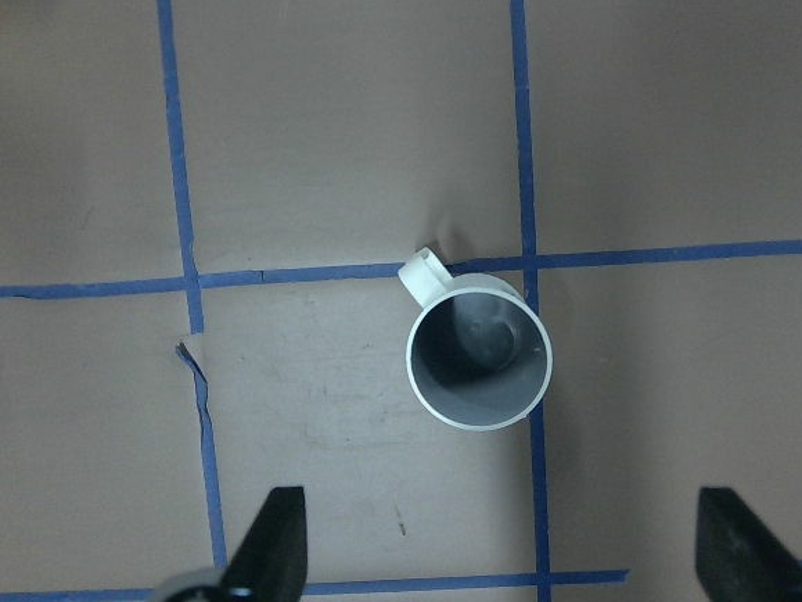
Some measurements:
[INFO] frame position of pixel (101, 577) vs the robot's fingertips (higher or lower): Lower.
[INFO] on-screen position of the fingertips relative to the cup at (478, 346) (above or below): Below.
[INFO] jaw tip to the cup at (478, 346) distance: 30 cm.
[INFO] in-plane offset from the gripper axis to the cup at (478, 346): Right 1 cm, down 3 cm.
